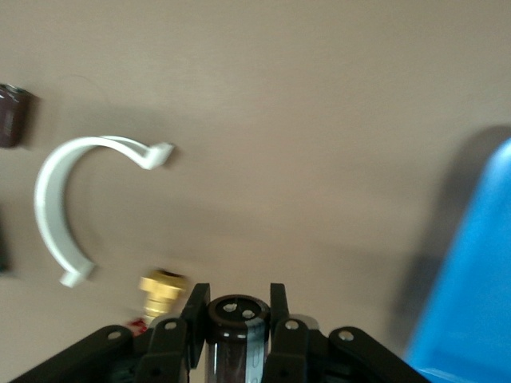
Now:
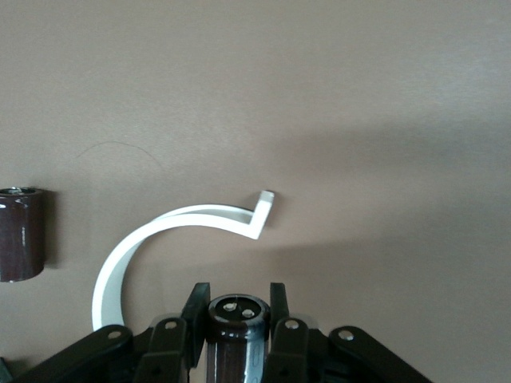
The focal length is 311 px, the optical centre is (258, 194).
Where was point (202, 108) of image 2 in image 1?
[144, 73]
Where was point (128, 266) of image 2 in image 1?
[73, 163]
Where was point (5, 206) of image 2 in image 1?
[3, 97]
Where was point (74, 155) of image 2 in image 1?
[56, 77]
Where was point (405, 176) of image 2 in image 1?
[258, 163]
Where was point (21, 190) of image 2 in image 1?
[17, 89]
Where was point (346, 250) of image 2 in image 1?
[210, 199]
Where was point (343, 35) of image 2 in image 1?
[245, 55]
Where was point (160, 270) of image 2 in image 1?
[91, 173]
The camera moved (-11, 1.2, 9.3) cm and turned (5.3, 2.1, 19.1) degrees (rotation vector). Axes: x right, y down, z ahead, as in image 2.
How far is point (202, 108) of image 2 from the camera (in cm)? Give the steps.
Same point in image 1: (144, 73)
Lens distortion: small
With the camera's turn undone = (144, 73) rotated by (-5.3, -2.1, -19.1) degrees = (106, 148)
Disparity in x = 106 − 202 = -96 px
Pixels from centre = 106 − 258 = -152 px
Depth = (focal length × move right − pixels from centre × move ahead) ÷ disparity = (311 × (-11) − (-152) × 9.3) ÷ (-96) = (-3421 − (-1413.6)) ÷ (-96) = -2007.4 ÷ (-96) = 20.9 cm
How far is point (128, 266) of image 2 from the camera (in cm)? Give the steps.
Same point in image 1: (73, 163)
Lens distortion: small
With the camera's turn undone = (73, 163) rotated by (-5.3, -2.1, -19.1) degrees = (61, 257)
Disparity in x = 61 − 128 = -67 px
Pixels from centre = 61 − 258 = -197 px
Depth = (focal length × move right − pixels from centre × move ahead) ÷ disparity = (311 × (-11) − (-197) × 9.3) ÷ (-67) = (-3421 − (-1832.1)) ÷ (-67) = -1588.9 ÷ (-67) = 23.7 cm
